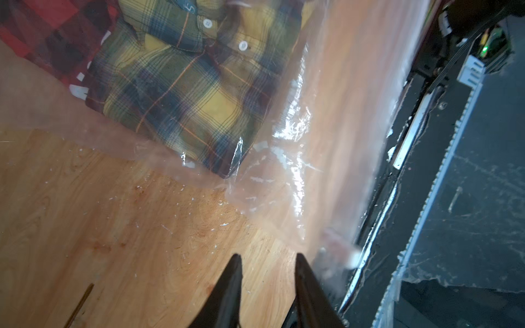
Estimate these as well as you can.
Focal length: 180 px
gripper to the shirt at 186,70 move?? left right up down fwd back
(in cm) Left by 10.8 cm / up by 7.6 cm / forward by 21.5 cm.
